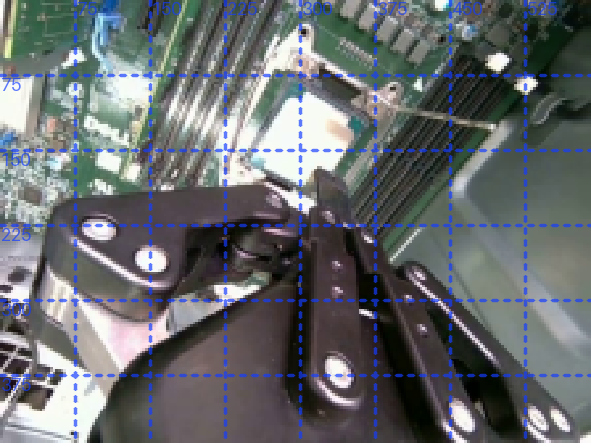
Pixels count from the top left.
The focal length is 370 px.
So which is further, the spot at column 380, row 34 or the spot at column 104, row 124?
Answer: The spot at column 104, row 124 is further.
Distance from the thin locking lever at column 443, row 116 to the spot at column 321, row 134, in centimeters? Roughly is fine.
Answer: approx 7 cm
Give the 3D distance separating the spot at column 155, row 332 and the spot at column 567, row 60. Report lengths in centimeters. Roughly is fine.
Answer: My estimate is 22 cm.
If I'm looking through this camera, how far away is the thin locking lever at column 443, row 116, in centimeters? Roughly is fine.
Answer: The camera is 20 cm from the thin locking lever at column 443, row 116.
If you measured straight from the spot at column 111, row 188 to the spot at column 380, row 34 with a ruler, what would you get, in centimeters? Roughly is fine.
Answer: The distance is about 18 cm.
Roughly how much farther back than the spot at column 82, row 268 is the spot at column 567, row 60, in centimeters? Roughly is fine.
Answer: About 12 cm.
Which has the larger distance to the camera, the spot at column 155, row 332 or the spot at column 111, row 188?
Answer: The spot at column 111, row 188, by depth.
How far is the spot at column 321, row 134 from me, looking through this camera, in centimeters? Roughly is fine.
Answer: 20 cm.
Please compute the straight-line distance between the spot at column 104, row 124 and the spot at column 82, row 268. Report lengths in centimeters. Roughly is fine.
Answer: It comes to 17 cm.
